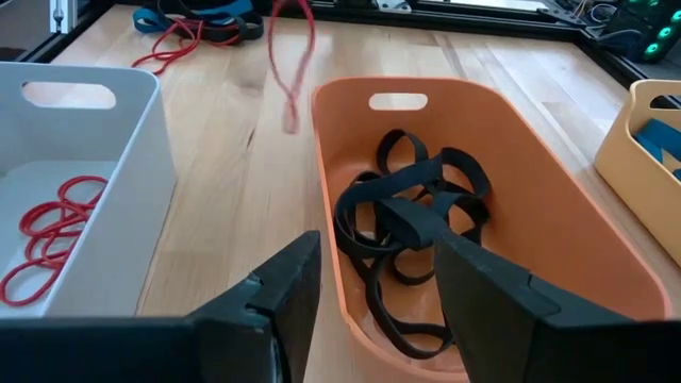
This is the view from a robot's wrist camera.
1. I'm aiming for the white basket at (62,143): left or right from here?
left
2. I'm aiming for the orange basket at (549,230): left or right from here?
right
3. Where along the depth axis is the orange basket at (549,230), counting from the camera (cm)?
21.0
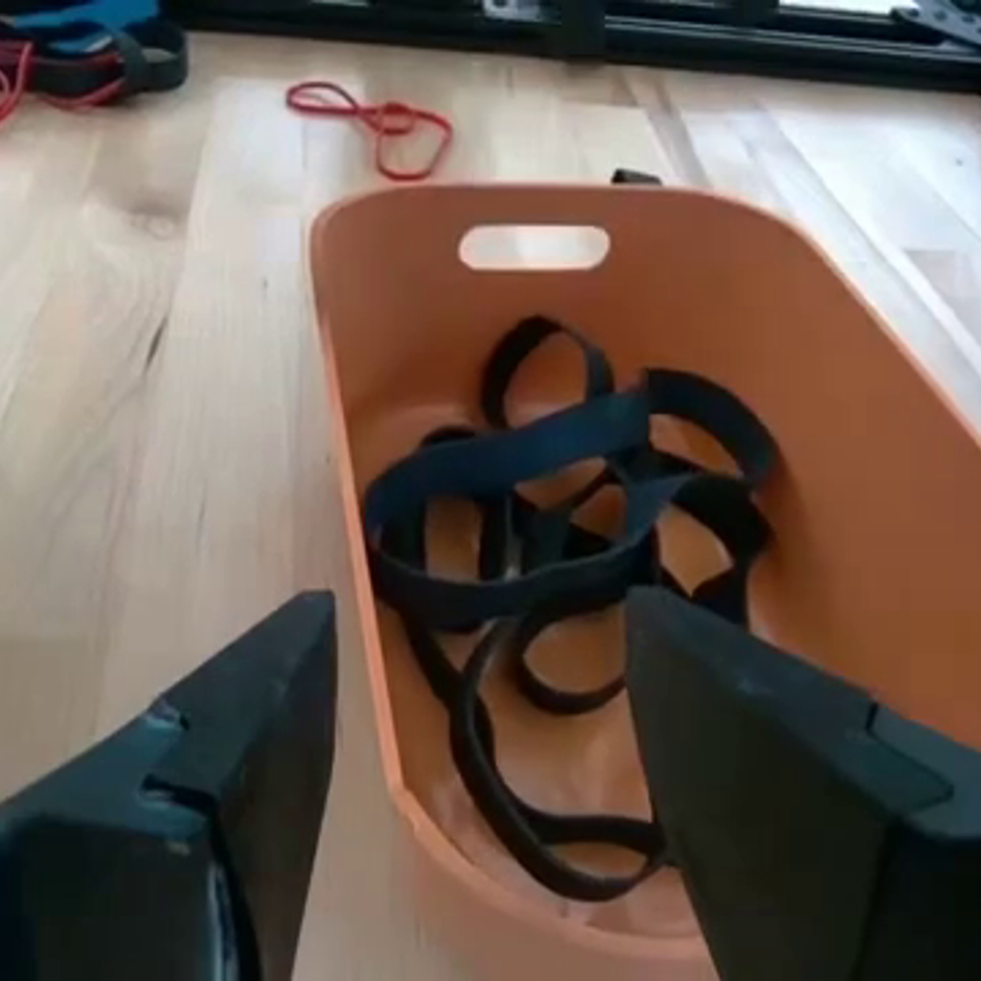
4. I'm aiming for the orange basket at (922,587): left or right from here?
right
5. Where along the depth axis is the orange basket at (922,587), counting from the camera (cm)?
21.0
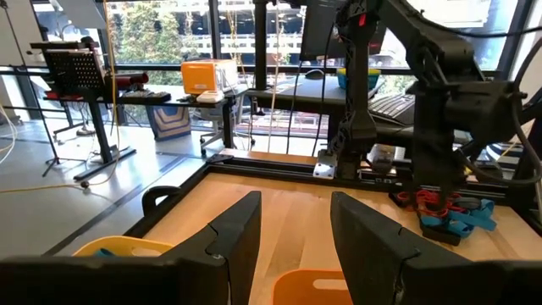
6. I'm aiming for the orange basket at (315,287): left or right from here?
right
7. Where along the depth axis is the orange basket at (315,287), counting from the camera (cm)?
32.2
